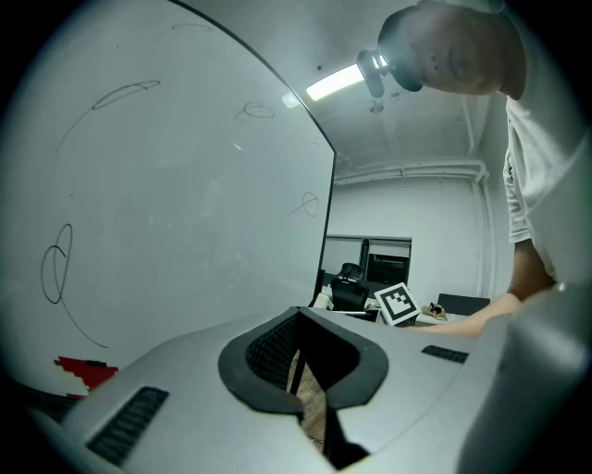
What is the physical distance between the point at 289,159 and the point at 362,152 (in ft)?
7.590

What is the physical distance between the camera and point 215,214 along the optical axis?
228mm

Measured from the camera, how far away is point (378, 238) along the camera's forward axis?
2.229 meters

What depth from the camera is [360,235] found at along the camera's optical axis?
243.6 cm

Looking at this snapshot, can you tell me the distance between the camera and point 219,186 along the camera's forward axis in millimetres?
230

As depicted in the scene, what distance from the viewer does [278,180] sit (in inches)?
13.69

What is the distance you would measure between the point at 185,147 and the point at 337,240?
2782 millimetres

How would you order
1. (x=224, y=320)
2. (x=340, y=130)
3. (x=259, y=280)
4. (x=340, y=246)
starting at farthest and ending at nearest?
(x=340, y=246) > (x=340, y=130) > (x=259, y=280) > (x=224, y=320)

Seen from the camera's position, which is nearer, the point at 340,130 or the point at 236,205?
the point at 236,205

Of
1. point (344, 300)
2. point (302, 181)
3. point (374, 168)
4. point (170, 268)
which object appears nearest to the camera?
point (170, 268)

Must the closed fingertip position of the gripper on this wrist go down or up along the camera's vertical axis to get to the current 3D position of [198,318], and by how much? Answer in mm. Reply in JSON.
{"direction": "down", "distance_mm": 97}

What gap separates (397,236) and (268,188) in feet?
7.965

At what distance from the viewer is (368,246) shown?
2.389 m

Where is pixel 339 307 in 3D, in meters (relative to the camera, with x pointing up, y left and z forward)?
(-0.895, -0.545, 1.595)

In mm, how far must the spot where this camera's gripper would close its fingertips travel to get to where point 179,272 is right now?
211

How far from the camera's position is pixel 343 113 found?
1497 millimetres

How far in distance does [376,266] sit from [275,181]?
2518 millimetres

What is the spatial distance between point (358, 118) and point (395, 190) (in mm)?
1364

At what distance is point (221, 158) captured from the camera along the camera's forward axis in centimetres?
22.5

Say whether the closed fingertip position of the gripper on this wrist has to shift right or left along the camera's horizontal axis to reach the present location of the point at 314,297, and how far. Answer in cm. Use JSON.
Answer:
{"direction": "right", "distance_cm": 6.8}

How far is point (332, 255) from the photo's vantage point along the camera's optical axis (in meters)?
2.765

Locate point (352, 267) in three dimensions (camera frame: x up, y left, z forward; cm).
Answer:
(-36.0, -66.3, 155.2)

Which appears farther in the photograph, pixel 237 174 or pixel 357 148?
pixel 357 148

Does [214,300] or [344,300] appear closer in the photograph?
[214,300]

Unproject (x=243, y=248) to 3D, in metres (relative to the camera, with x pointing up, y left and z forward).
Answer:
(-0.025, 0.110, 0.280)

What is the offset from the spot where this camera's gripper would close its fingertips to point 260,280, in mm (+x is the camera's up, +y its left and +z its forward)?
(-53, 94, 209)

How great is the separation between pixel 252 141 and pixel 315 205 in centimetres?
30.3
